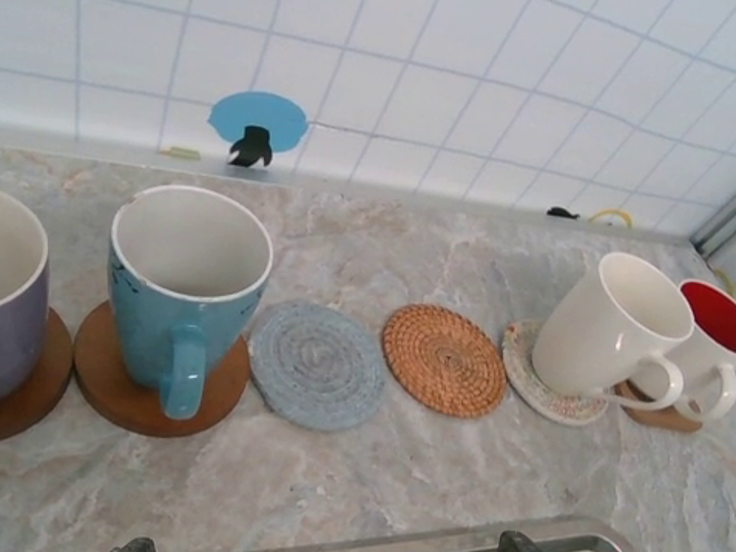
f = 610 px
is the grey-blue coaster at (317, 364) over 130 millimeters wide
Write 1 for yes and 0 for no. 0
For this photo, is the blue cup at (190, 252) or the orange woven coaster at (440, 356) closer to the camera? the blue cup
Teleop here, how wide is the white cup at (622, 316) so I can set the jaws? 93 millimeters
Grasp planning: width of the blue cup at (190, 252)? 73 millimeters
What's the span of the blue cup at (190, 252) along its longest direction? 114 millimeters
